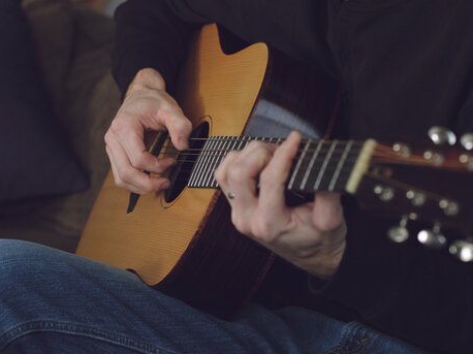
the acoustic guitar near (269, 111)–the guitar headstock near (436, 189) distance - 0.53 metres
depth of the acoustic guitar - 1.80 metres
